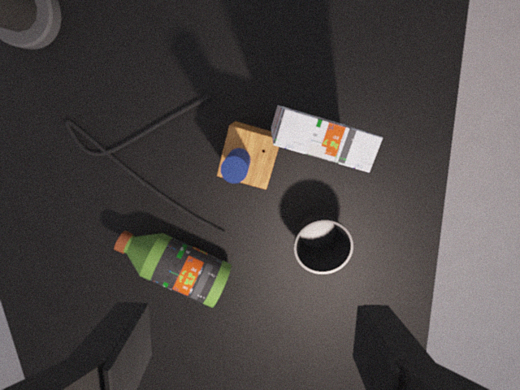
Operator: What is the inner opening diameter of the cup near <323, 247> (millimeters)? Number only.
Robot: 73
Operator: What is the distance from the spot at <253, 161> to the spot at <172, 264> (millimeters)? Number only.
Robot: 183
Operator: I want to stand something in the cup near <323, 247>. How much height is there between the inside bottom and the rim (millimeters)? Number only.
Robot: 55
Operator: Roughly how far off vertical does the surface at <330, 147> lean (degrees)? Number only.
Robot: 90
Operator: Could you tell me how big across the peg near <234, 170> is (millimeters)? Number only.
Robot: 28
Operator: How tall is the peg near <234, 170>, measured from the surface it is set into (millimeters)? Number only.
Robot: 60
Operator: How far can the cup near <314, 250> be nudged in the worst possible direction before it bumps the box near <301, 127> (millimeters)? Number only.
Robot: 89
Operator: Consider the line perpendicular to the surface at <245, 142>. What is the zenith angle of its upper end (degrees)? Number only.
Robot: 0
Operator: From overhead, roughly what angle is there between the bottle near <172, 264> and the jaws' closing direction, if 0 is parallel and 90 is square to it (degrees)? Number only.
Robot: 25
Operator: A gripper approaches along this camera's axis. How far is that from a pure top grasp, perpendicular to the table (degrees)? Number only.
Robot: 16
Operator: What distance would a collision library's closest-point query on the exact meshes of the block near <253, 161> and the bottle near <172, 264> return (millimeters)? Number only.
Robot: 126
